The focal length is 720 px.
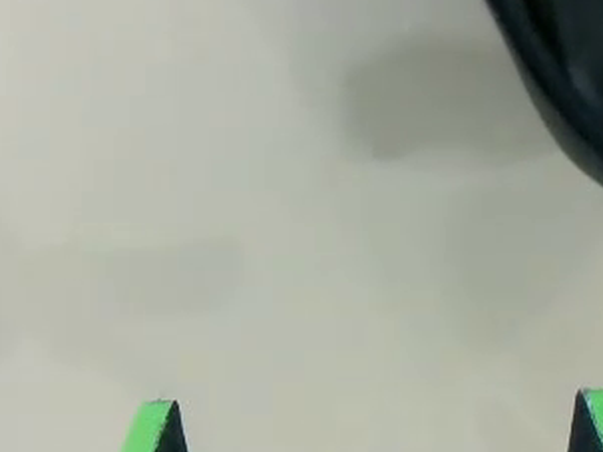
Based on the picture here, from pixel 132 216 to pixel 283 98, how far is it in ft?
0.280

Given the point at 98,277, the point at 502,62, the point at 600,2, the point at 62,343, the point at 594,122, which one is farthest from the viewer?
the point at 62,343

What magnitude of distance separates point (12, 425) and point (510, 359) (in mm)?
276

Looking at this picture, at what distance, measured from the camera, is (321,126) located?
0.262 meters

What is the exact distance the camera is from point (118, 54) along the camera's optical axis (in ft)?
0.864

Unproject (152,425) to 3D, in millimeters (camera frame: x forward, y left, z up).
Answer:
(127, 28, -36)

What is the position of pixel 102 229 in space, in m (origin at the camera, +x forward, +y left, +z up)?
(0.303, 0.086, -0.002)

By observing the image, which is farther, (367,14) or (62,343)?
(62,343)

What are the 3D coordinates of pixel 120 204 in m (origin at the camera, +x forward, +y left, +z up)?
(0.296, 0.076, 0.009)

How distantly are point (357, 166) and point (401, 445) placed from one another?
0.475ft

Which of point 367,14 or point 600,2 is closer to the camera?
point 600,2

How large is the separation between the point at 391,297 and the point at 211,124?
0.328 feet

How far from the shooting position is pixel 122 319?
1.069 feet

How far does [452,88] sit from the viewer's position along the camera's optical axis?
0.246m

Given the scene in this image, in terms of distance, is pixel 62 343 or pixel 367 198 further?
pixel 62 343

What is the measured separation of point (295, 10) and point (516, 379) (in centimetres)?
18.1

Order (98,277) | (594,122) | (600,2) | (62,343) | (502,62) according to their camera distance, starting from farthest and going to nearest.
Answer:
(62,343), (98,277), (502,62), (600,2), (594,122)

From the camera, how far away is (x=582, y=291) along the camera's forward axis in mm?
275

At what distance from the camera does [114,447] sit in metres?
0.372

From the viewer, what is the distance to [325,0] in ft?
0.786

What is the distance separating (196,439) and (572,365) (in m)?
0.188

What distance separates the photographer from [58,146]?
288 millimetres

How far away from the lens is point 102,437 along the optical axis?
37.0 centimetres
